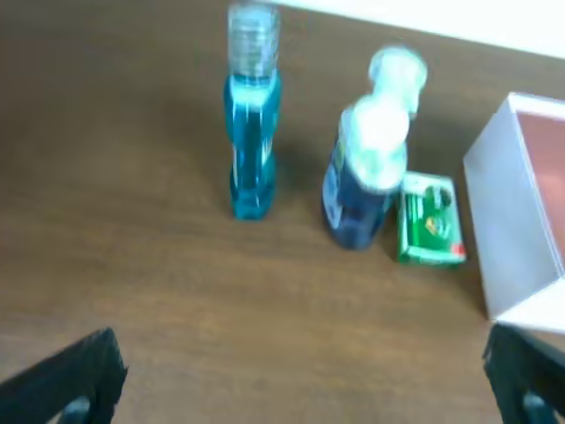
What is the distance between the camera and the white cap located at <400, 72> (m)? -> 0.240 metres
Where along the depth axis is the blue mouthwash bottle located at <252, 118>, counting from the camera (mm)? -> 256 millimetres
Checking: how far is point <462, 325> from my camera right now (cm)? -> 30.9 centimetres
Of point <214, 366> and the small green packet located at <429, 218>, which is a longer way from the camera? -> The small green packet located at <429, 218>
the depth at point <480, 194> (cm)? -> 36.0 centimetres
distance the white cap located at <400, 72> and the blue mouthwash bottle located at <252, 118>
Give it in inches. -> 4.0 inches
